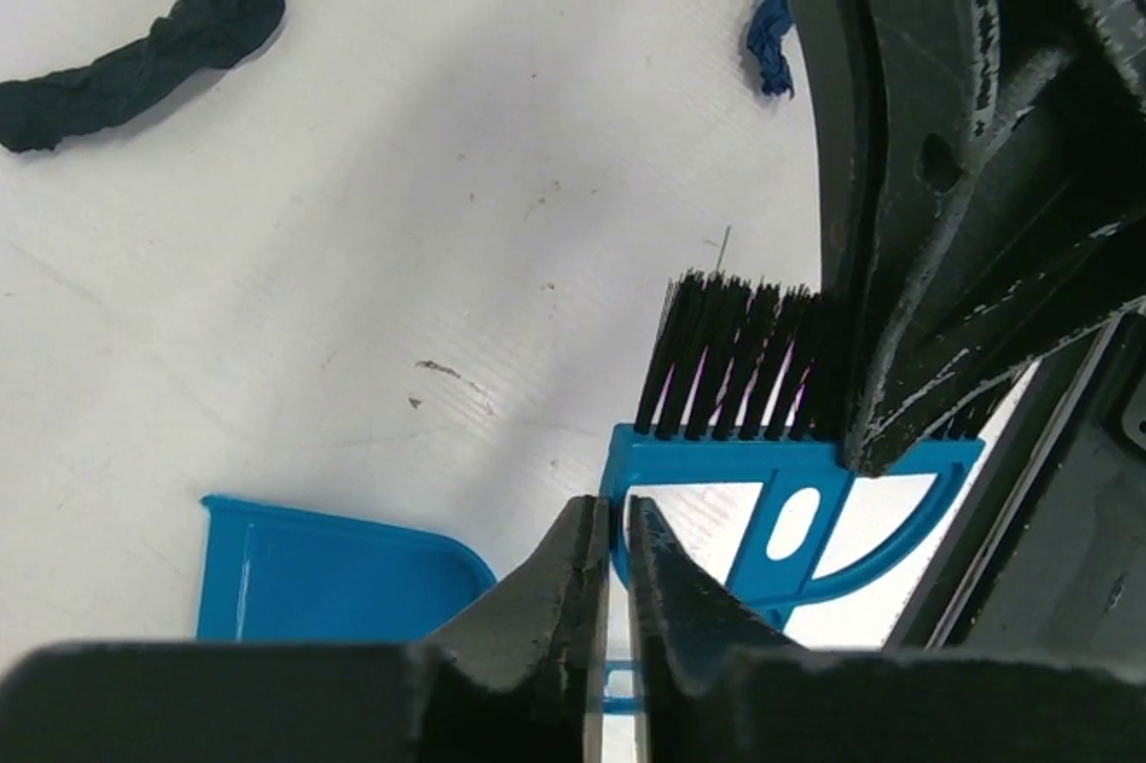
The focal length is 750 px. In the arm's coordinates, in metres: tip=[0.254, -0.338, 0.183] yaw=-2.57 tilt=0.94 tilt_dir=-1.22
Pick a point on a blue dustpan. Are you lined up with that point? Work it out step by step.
Blue dustpan: pixel (312, 575)
Spot straight below the gripper: (635, 514)
Gap right in the image ≈ -0.082 m
Gap up in the image ≈ -0.035 m
Image right, in the arm's axes = (cos(yaw), sin(yaw)) = (cos(-2.57), sin(-2.57)) = (-0.841, -0.541)
Image up, in the arm's axes = (-sin(yaw), cos(yaw)) = (0.541, -0.841)
Move = gap right × image right + gap up × image up = -0.082 × (-0.841, -0.541) + (-0.035) × (0.541, -0.841) = (0.050, 0.074) m
Target = tip + move = (0.254, -0.338) + (0.050, 0.074) = (0.304, -0.264) m
Distance to move = √(0.050² + 0.074²) = 0.089 m
Lined up (within 0.02 m)? 0.089 ≥ 0.02, so no
